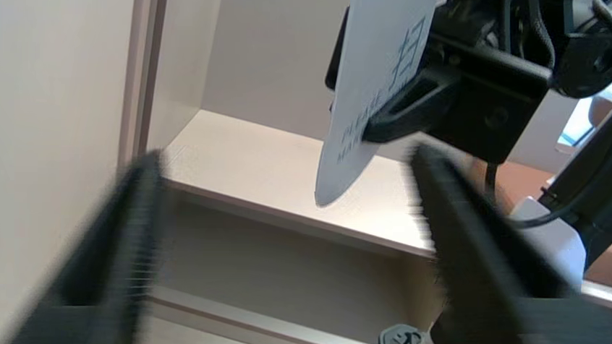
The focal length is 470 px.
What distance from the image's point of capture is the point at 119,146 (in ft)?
2.912

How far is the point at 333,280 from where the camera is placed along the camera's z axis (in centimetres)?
143.1

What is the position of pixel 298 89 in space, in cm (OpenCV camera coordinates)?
(-3.1, -24.5, 141.0)

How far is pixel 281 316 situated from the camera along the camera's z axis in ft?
4.037

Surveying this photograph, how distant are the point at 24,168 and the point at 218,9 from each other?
2.934ft

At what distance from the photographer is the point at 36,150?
557 millimetres

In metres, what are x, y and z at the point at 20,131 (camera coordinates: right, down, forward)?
(-0.333, -0.048, 0.511)

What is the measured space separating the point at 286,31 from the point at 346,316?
2.667ft

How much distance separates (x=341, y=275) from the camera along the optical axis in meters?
1.466

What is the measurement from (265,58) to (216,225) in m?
0.531

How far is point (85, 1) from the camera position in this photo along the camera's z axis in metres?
0.602

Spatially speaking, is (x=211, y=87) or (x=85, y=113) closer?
(x=85, y=113)

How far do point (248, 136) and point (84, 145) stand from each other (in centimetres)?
65.4

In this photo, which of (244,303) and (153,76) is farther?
(244,303)

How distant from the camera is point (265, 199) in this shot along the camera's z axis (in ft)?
3.497

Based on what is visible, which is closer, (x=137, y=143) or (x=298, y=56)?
(x=137, y=143)

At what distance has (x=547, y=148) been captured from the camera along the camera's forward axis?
4.585ft

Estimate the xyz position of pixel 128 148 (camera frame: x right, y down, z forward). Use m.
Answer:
(-0.350, -0.047, 0.888)

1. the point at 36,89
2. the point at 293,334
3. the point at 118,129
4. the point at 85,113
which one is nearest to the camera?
the point at 36,89

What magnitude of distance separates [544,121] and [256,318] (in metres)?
0.933

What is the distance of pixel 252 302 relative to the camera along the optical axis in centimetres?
123.4

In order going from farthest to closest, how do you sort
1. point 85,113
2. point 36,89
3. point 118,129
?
point 118,129 → point 85,113 → point 36,89

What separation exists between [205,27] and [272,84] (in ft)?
0.928
